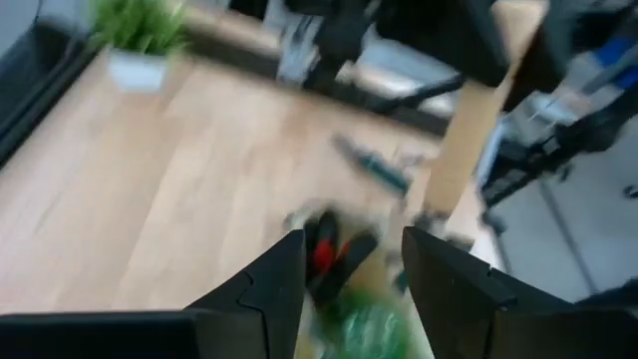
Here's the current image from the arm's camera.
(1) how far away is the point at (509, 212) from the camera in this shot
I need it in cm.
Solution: 220.9 centimeters
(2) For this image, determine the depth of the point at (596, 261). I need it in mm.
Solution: 2244 millimeters
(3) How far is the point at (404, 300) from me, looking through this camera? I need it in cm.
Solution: 30.5 centimeters
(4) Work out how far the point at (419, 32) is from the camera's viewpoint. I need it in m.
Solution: 0.147 meters
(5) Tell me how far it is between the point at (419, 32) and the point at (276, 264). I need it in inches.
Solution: 4.9 inches
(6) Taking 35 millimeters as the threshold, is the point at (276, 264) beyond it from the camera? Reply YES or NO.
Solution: YES
